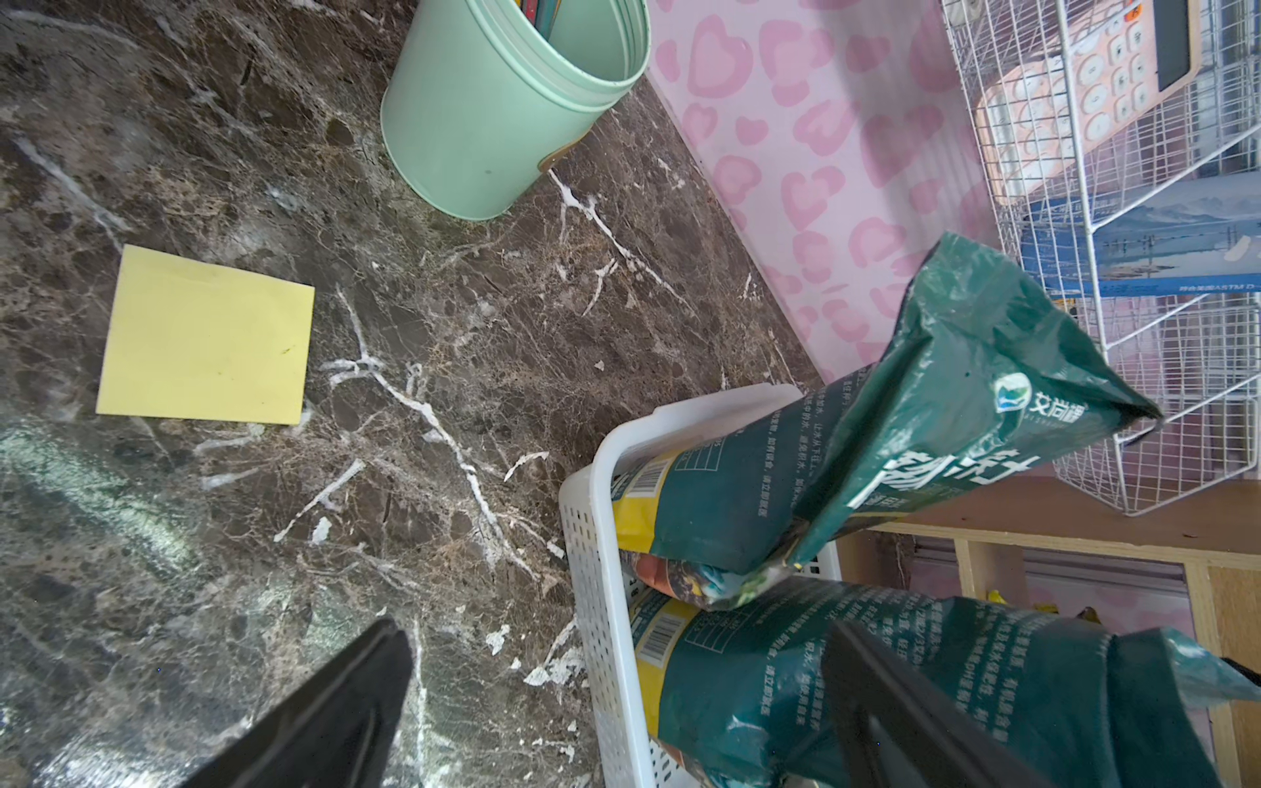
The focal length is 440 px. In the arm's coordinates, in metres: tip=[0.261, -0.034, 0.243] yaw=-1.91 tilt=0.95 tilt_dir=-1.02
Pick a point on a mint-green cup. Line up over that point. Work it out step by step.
Mint-green cup: pixel (496, 96)
Going straight down, the gripper lands at: (362, 552)
Offset right in the image ≈ 0.013 m
Offset up in the image ≈ 0.220 m
Image right, in the arm's axes = (cos(yaw), sin(yaw)) = (cos(-1.91), sin(-1.91)) = (-0.333, -0.943)
Image up, in the arm's axes = (-sin(yaw), cos(yaw)) = (0.943, -0.333)
Move = offset right × image right + offset up × image up = 0.013 × (-0.333, -0.943) + 0.220 × (0.943, -0.333) = (0.203, -0.086) m
Goal = tip + move = (0.261, -0.034) + (0.203, -0.086) = (0.464, -0.120) m
Distance to move = √(0.203² + (-0.086)²) = 0.220 m
Lined up to begin with (within 0.02 m)? 0.220 ≥ 0.02, so no
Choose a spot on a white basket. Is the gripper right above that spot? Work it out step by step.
White basket: pixel (689, 422)
Going straight down, the gripper lands at: (362, 552)
Offset right in the image ≈ 0.169 m
Offset up in the image ≈ 0.076 m
Image right, in the arm's axes = (cos(yaw), sin(yaw)) = (cos(-1.91), sin(-1.91)) = (-0.333, -0.943)
Image up, in the arm's axes = (-sin(yaw), cos(yaw)) = (0.943, -0.333)
Move = offset right × image right + offset up × image up = 0.169 × (-0.333, -0.943) + 0.076 × (0.943, -0.333) = (0.015, -0.185) m
Goal = tip + move = (0.261, -0.034) + (0.015, -0.185) = (0.276, -0.219) m
Distance to move = √(0.015² + (-0.185)²) = 0.186 m
Lined up (within 0.02 m)? 0.186 ≥ 0.02, so no
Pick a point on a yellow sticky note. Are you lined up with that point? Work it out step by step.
Yellow sticky note: pixel (207, 340)
Going straight down, the gripper lands at: (362, 552)
Offset right in the image ≈ -0.084 m
Offset up in the image ≈ 0.106 m
Image right, in the arm's axes = (cos(yaw), sin(yaw)) = (cos(-1.91), sin(-1.91)) = (-0.333, -0.943)
Image up, in the arm's axes = (-sin(yaw), cos(yaw)) = (0.943, -0.333)
Move = offset right × image right + offset up × image up = -0.084 × (-0.333, -0.943) + 0.106 × (0.943, -0.333) = (0.128, 0.044) m
Goal = tip + move = (0.261, -0.034) + (0.128, 0.044) = (0.389, 0.010) m
Distance to move = √(0.128² + 0.044²) = 0.135 m
Lined up (within 0.02 m)? 0.135 ≥ 0.02, so no
